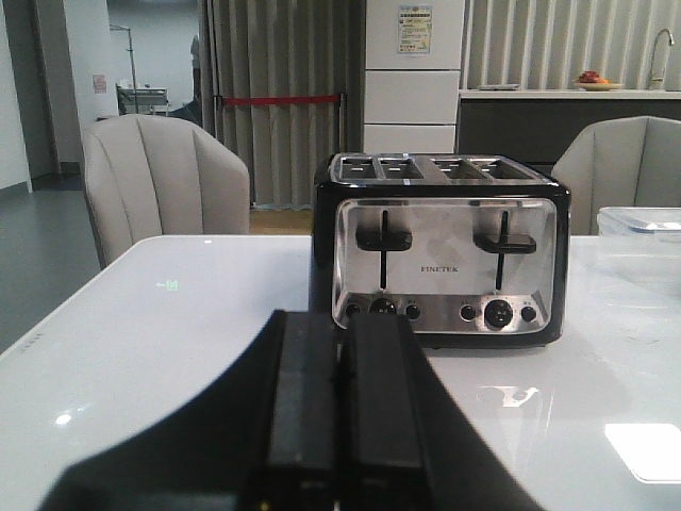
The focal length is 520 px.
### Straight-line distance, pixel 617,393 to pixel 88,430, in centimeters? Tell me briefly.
The distance from pixel 617,393 to pixel 88,430 is 45.4 cm.

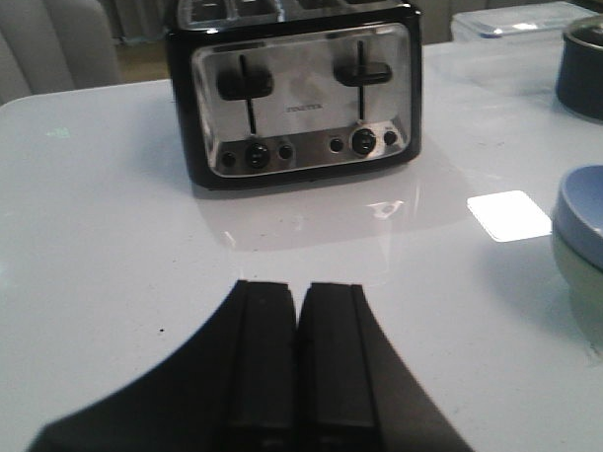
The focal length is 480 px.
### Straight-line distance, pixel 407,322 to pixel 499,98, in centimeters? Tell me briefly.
The distance from pixel 407,322 to pixel 499,98 is 46.7 cm.

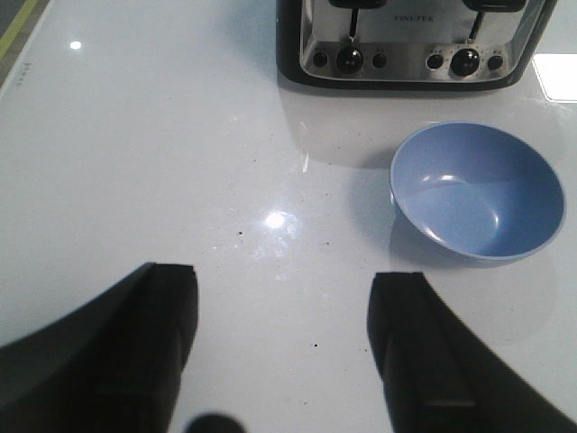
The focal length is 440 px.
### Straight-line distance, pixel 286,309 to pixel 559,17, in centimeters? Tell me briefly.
The distance from pixel 286,309 to pixel 559,17 is 51.7 cm.

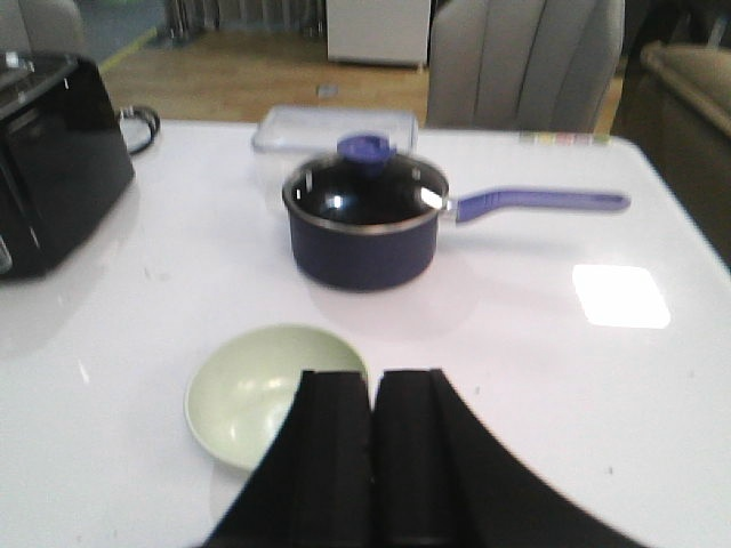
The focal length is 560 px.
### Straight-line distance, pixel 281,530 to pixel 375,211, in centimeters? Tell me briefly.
The distance from pixel 281,530 to pixel 375,211 is 47.7 cm.

